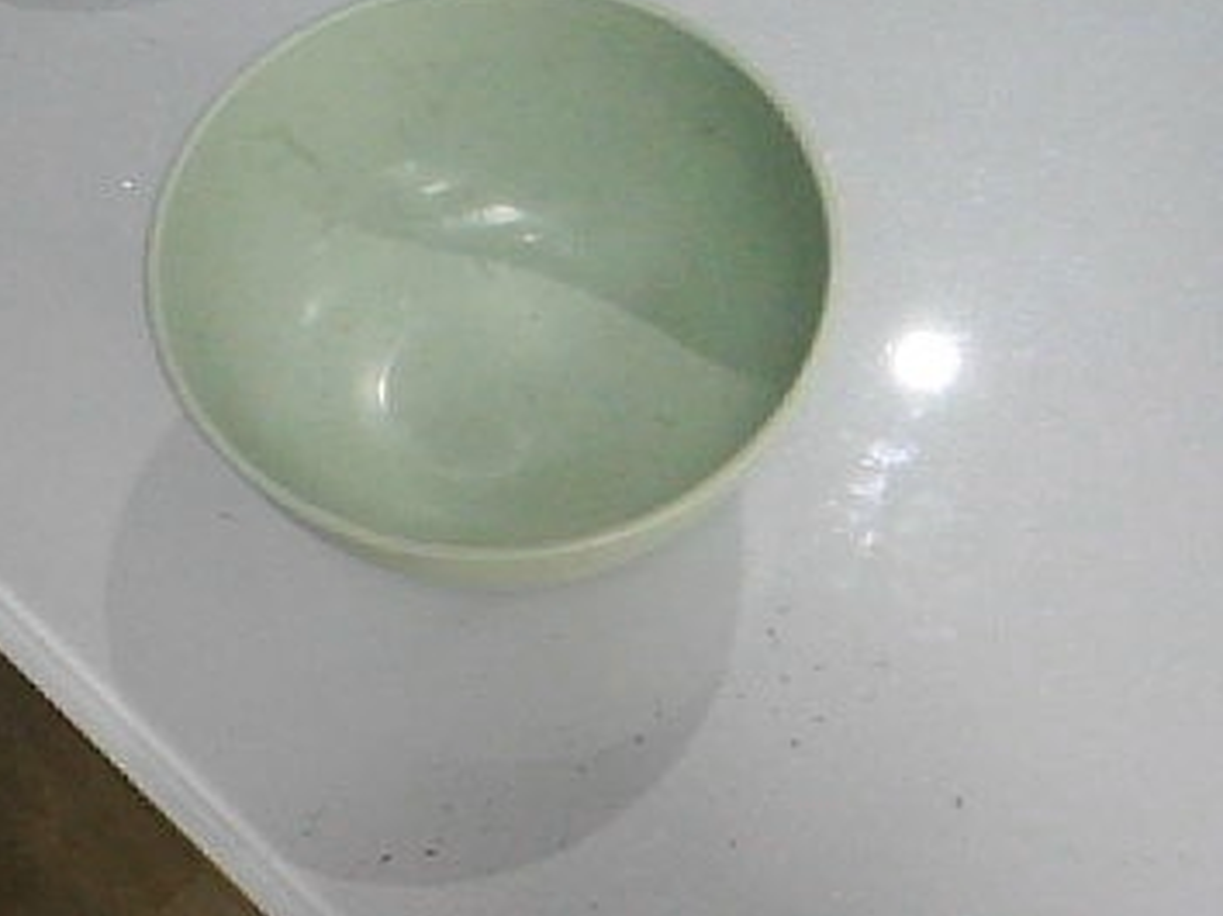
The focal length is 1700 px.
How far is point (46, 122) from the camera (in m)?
0.415
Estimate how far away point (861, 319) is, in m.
0.394
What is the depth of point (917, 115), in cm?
41.8
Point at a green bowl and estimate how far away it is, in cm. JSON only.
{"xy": [488, 254], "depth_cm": 38.0}
